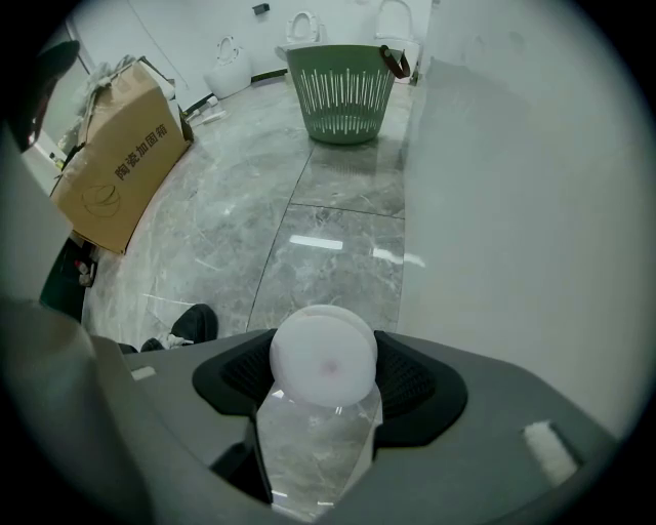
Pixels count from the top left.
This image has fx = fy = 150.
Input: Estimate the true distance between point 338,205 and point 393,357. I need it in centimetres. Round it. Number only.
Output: 34
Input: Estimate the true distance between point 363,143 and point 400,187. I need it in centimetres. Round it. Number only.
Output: 23
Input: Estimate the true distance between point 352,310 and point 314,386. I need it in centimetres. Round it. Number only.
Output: 22
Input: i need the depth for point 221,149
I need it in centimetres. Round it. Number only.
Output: 54
